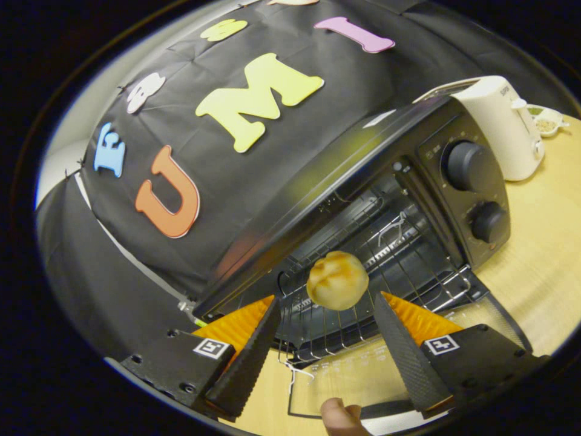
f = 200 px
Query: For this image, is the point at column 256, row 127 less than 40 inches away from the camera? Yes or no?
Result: yes
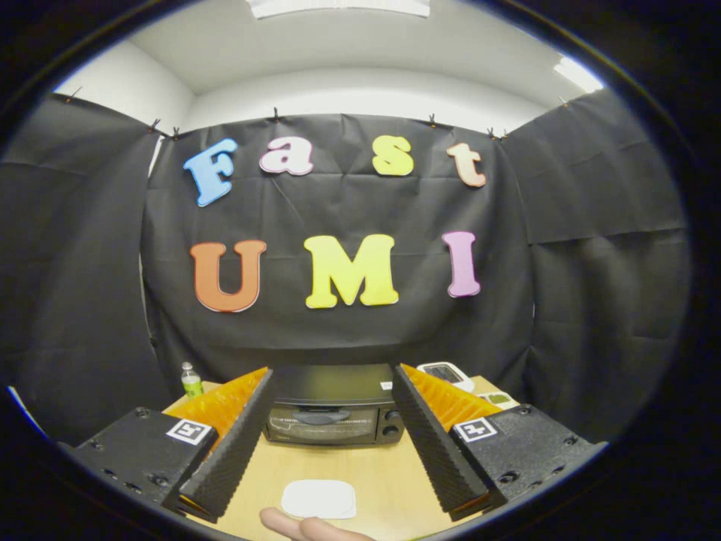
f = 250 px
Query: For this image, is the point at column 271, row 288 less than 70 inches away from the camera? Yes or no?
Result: yes
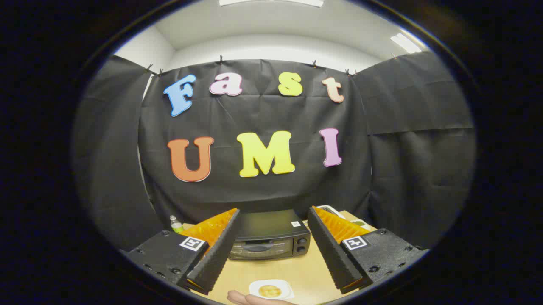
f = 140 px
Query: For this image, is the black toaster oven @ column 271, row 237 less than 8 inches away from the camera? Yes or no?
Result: no
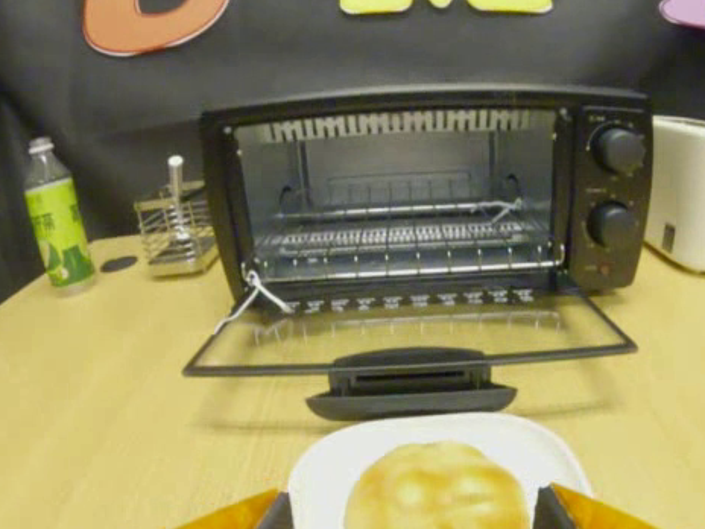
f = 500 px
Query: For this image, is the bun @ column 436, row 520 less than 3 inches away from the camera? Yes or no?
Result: no
